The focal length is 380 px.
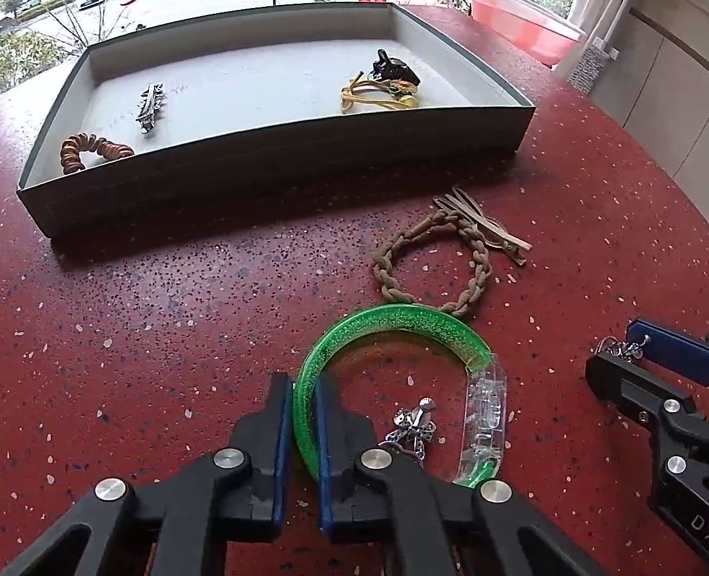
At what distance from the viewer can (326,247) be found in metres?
0.168

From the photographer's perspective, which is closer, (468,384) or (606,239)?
(468,384)

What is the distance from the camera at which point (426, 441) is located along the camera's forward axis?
0.125 m

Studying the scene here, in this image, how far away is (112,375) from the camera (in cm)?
12.3

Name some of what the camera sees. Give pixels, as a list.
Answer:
- green bangle (394, 324)

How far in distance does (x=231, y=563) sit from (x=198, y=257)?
123 millimetres

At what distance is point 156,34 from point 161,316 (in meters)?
0.269

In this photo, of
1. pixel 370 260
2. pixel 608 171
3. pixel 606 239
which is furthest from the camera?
pixel 608 171

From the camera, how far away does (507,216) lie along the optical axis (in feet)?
0.636

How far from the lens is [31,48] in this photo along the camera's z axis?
2.402 meters

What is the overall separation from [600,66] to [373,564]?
1.561 m

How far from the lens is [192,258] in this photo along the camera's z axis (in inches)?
6.16

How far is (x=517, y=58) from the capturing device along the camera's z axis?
35.3cm

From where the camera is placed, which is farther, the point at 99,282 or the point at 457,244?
the point at 457,244

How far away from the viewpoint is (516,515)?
61mm

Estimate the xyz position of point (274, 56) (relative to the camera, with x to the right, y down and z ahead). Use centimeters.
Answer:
(-6.0, -19.1, 27.0)

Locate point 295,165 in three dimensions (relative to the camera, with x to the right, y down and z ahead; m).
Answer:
(-0.028, -0.060, 0.178)

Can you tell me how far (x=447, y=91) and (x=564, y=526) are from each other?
0.285 m
